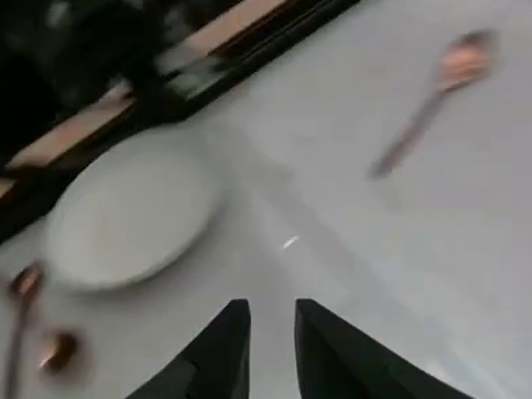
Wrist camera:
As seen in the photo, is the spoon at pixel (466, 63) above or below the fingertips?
above
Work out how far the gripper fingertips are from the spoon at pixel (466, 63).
14in
